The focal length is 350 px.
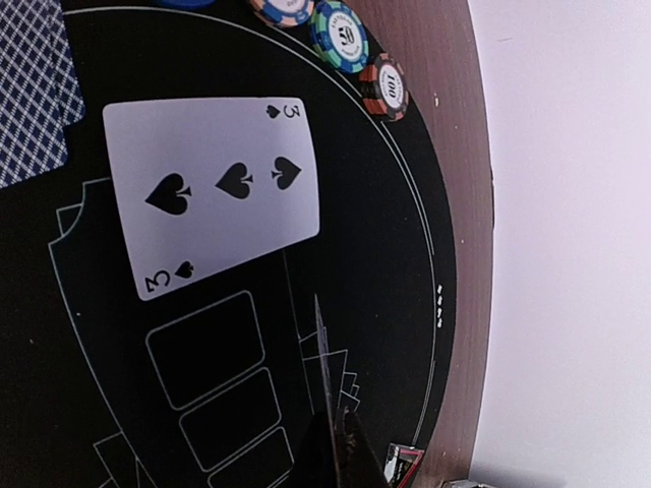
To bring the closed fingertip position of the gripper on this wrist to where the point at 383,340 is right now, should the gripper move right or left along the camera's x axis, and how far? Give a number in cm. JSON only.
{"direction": "right", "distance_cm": 3.2}

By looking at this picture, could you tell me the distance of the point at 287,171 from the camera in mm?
139

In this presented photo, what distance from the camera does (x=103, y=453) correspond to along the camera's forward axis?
82 millimetres

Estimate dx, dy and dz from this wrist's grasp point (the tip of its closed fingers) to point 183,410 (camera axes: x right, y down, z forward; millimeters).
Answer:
(-55, 7, 15)

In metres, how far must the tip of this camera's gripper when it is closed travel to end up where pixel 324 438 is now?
0.018

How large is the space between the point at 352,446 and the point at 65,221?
95 millimetres

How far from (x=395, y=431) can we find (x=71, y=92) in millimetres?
283

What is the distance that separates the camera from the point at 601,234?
1.162ft

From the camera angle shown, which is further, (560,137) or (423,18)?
(560,137)

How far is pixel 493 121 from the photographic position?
40.9 centimetres

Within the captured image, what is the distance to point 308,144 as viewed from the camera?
0.146 m

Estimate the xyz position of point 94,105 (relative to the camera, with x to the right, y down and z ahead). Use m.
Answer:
(-0.069, -0.039, 0.079)

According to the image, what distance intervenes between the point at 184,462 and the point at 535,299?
1.574 ft

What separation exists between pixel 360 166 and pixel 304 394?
12.1 cm

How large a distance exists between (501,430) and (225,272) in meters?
0.621

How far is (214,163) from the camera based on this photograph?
11.2cm

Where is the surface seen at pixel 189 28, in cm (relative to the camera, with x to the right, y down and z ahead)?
(-4.9, -7.4, 9.8)

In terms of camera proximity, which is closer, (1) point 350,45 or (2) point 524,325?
(1) point 350,45

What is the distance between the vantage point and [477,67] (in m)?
0.365

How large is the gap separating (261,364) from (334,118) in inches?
4.63

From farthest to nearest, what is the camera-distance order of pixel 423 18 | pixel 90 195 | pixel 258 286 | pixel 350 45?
pixel 423 18 → pixel 350 45 → pixel 258 286 → pixel 90 195

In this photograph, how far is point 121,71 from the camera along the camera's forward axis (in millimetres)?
83

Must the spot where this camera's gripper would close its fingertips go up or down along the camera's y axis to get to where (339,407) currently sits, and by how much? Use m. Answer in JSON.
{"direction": "down", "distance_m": 0.040}

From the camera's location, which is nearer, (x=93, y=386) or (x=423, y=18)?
(x=93, y=386)

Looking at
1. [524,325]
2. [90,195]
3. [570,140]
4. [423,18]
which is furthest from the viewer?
[524,325]

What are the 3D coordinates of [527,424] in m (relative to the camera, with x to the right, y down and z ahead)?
(0.344, 0.319, 0.476)

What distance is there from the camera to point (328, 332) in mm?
168
